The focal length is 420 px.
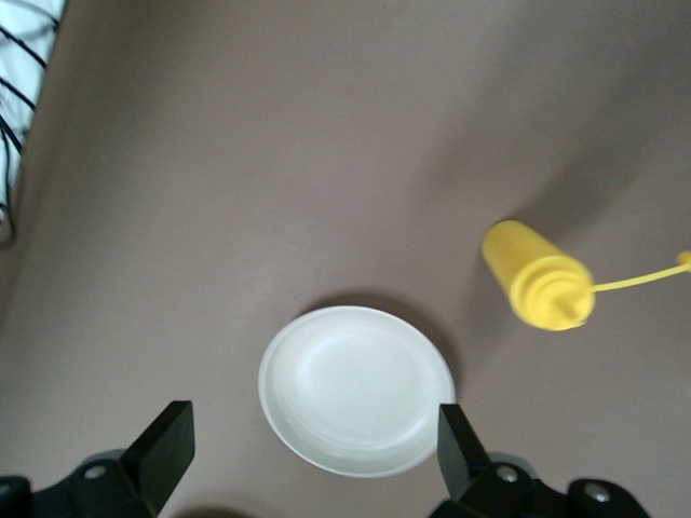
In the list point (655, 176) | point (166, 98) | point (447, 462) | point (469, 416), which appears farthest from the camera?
point (469, 416)

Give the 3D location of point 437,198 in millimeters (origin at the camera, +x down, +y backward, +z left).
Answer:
(-58, -384, -82)

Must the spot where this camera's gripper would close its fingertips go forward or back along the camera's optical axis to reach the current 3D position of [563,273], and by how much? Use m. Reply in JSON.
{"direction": "forward", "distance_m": 0.074}

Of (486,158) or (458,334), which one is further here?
(458,334)

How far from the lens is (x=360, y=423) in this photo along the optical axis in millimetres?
454

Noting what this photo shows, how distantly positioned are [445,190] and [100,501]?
1.122 feet

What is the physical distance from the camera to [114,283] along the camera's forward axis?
1.509ft

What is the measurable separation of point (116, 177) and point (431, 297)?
34.3 cm

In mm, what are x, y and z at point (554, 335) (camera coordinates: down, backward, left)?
(72, -402, -200)

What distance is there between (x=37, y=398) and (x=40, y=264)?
0.183 metres

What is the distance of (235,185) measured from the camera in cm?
40.9

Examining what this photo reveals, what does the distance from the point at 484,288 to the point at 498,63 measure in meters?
0.199

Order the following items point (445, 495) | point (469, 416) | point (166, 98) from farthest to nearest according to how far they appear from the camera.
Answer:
point (445, 495), point (469, 416), point (166, 98)

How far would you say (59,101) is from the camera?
0.413m

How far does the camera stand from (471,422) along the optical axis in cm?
44.2

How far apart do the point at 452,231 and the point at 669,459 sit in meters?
0.324

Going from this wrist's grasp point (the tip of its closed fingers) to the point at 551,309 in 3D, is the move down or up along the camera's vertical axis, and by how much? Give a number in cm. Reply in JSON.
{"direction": "up", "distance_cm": 3.1}

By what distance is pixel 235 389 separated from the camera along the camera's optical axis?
47.4 cm

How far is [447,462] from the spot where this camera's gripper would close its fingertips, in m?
0.052

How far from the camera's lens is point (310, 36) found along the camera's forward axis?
1.190 feet

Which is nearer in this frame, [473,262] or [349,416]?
[473,262]

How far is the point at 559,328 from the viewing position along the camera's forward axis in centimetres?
25.2

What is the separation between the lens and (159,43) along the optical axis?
38.4 centimetres

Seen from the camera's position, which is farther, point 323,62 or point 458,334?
point 458,334

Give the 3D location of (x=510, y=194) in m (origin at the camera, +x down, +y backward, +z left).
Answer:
(-0.059, -0.373, -0.145)

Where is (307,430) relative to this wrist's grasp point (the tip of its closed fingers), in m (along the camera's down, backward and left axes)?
(0.127, -0.295, 0.034)

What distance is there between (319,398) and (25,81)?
1.444 ft
